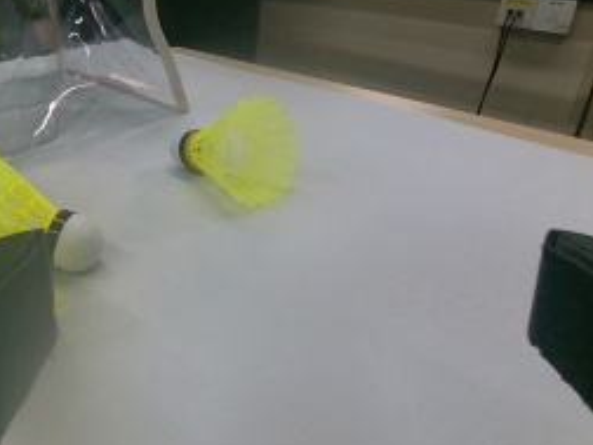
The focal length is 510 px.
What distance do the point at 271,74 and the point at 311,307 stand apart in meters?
0.415

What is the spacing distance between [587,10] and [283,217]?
1.308 m

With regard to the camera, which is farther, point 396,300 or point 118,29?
point 118,29

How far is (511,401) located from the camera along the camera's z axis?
0.192 m

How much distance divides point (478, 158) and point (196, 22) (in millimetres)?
972

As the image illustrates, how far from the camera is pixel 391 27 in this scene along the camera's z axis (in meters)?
1.561

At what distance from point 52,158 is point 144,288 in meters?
0.169

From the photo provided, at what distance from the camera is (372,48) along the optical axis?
1.623 metres

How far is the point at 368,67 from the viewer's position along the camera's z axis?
1.654 metres

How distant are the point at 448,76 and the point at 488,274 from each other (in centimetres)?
138.2

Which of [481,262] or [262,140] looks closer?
[481,262]

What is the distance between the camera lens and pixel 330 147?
1.269ft

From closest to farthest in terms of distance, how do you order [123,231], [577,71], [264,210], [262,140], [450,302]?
[450,302] → [123,231] → [264,210] → [262,140] → [577,71]

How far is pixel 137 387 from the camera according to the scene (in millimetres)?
181

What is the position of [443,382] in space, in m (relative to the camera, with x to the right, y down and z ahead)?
(0.054, 0.059, 0.197)

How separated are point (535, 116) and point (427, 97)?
0.994 ft

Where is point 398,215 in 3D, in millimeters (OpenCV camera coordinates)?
(58, -4, 304)

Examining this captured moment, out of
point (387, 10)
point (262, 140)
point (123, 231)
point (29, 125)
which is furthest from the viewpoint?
point (387, 10)

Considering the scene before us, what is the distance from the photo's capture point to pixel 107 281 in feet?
0.760

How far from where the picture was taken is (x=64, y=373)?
18.3 cm

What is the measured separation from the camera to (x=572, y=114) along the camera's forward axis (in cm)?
138.1

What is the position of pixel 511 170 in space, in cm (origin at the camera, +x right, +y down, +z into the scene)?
(14.8, -3.6, 36.9)

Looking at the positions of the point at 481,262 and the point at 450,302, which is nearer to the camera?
the point at 450,302
